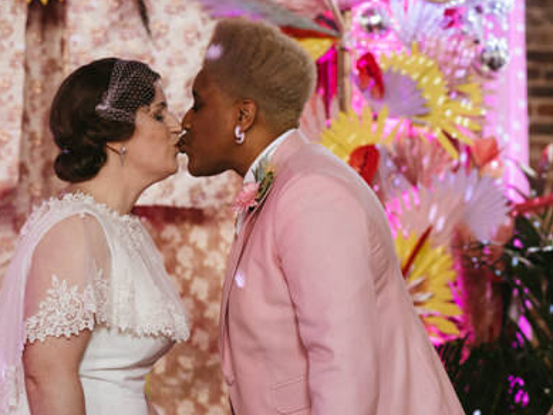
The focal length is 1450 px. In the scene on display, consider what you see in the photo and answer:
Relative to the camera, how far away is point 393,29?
4240 millimetres

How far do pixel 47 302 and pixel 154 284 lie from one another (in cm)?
23

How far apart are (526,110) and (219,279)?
1803mm

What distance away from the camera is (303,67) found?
2719 millimetres

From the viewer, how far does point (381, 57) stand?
4233mm

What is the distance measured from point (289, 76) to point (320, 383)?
61 cm

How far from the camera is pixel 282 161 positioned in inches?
103

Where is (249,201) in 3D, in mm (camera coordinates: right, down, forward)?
(-50, -12, 2649)

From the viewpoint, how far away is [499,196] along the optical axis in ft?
13.7

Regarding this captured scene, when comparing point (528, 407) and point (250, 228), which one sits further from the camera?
point (528, 407)

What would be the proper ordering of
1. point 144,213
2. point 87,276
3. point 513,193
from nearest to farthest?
1. point 87,276
2. point 144,213
3. point 513,193

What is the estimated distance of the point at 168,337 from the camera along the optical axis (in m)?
2.53

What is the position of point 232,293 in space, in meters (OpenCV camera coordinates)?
(-0.08, 0.16, 2.64)

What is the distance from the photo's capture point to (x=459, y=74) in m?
4.30

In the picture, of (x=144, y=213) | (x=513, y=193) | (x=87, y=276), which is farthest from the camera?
(x=513, y=193)

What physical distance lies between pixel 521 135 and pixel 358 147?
1000 millimetres

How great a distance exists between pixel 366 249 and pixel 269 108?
362 mm

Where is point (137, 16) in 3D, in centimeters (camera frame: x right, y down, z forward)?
(-40, -55, 412)

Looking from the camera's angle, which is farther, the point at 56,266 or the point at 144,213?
the point at 144,213

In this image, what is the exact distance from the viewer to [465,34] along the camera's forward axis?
431cm

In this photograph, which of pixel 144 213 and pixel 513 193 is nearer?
pixel 144 213

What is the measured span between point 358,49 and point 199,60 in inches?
18.6

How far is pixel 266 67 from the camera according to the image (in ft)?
8.79
